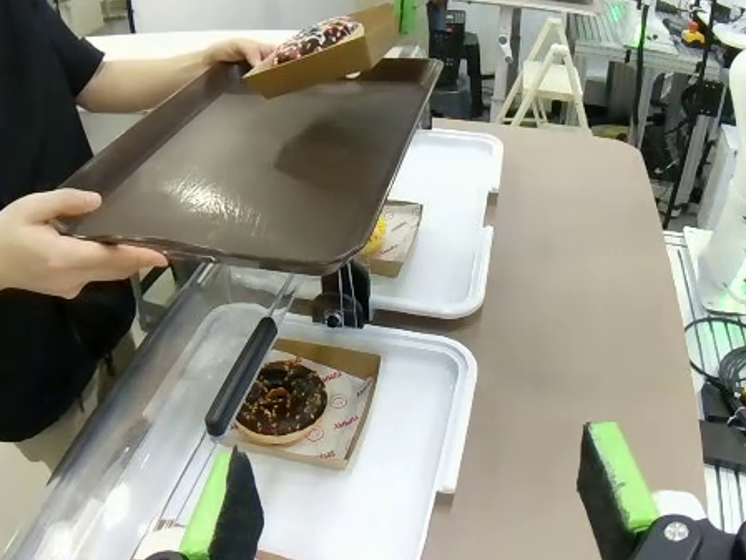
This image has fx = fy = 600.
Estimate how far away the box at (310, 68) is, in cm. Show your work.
Actual span ≈ 14.4 cm
Endpoints: (263, 94), (396, 22)
Span in pixels = sqrt((396 - 263)^2 + (94 - 22)^2) = 151 px
Distance = focal length * actual span / span in pixels = 600 * 14.4 / 151 = 57.2 cm
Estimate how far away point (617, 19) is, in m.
2.162
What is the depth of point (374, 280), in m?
0.718
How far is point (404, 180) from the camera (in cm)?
90.5
